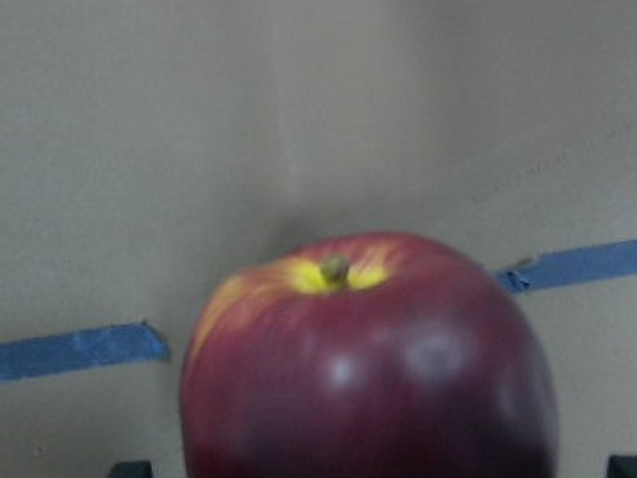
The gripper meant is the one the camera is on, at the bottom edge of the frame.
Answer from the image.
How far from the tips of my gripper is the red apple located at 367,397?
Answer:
approx 2.0cm
